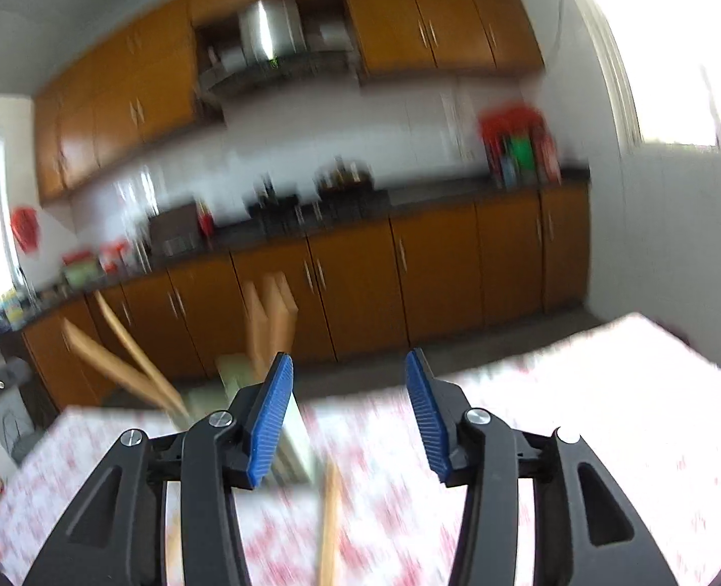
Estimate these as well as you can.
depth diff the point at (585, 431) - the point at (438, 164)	-5 feet
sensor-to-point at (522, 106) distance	5 feet
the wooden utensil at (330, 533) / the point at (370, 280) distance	4 feet
